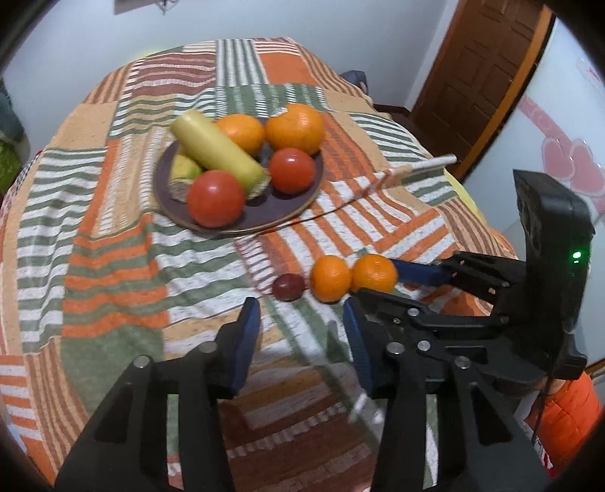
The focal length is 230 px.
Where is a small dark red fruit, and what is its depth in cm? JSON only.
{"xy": [288, 287], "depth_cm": 16.6}
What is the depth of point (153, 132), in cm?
26.1
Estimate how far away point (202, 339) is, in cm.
13.9
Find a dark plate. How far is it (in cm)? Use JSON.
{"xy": [280, 216], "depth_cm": 20.6}
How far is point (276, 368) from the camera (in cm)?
12.7
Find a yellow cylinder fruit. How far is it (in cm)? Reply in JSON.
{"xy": [217, 151], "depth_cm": 19.0}
